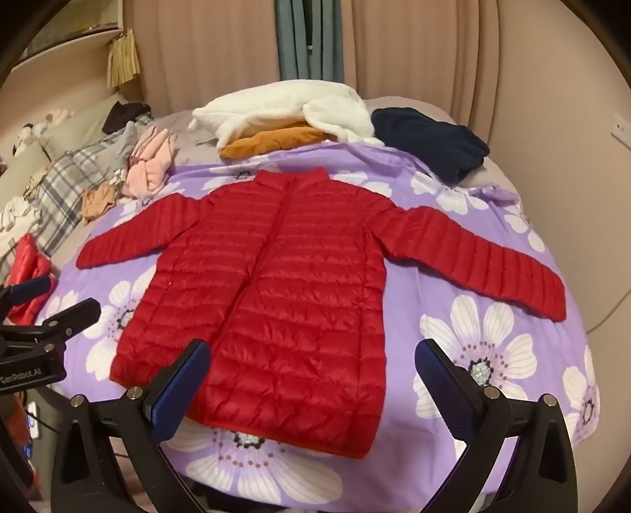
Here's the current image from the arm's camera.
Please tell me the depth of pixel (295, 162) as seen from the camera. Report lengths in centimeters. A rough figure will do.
60 cm
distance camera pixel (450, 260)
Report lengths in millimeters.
349 mm
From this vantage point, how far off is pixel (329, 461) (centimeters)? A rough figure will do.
20 cm
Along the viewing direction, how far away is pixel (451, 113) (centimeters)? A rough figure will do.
104 cm
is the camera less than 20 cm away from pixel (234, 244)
no
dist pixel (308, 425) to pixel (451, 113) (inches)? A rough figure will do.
63 in
